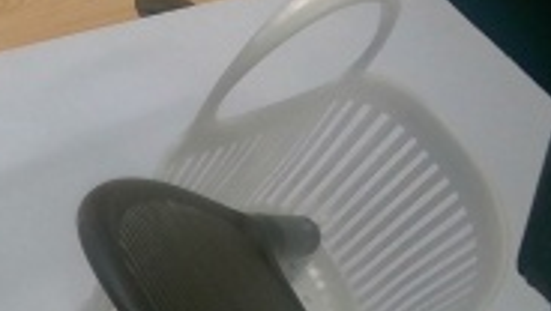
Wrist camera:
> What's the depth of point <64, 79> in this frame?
31.5 centimeters.
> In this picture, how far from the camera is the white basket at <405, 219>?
27.6 centimeters.
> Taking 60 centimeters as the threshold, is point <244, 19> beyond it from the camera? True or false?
False.
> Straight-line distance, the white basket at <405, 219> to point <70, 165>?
14.6 centimeters.
